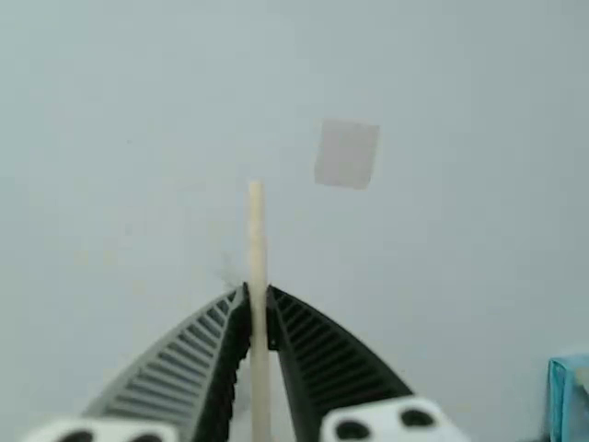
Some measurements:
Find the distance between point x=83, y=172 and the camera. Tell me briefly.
11.0 inches or so.
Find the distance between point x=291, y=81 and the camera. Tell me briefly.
11.6 inches or so.
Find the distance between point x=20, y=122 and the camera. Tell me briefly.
10.4 inches or so.
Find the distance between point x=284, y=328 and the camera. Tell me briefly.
4.1 inches or so.
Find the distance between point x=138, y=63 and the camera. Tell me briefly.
10.6 inches or so.
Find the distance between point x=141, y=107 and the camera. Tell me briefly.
11.0 inches or so.
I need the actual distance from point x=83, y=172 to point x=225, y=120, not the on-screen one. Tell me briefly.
Close to 4.0 inches.
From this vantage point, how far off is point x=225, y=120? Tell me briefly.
Somewhere near 11.5 inches.
